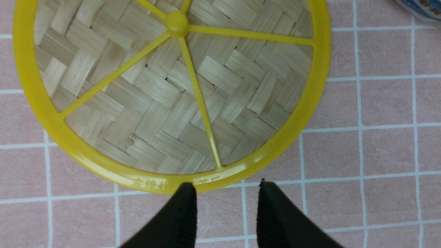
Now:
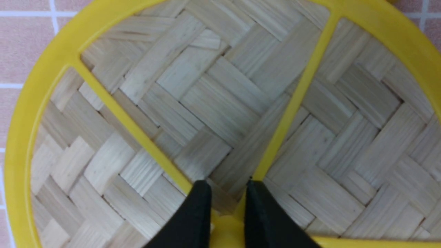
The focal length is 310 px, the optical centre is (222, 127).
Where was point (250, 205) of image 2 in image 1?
on the gripper
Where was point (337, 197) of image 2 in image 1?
[242, 12]
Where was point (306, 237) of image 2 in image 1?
on the gripper
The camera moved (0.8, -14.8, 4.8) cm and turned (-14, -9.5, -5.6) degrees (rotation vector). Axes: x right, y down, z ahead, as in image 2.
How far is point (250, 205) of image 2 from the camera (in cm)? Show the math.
Same point in image 1: it moves with the camera, so can't triangulate
Depth ~ 10.2 cm
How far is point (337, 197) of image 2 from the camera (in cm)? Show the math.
Same point in image 1: (242, 12)
Lens distortion: small
Without the rotation = (242, 12) rotated by (14, 9.5, 5.6) degrees = (319, -84)
Shift in y = -84 - 197 = -281 px
Pixels from centre = -84 - 127 = -211 px
Depth = (focal length * move down - pixels from centre * move ahead) / shift = (310 * (-14.8) - (-211) * 4.8) / (-281) = (-4588 - (-1012.8)) / (-281) = -3575.2 / (-281) = 12.7 cm
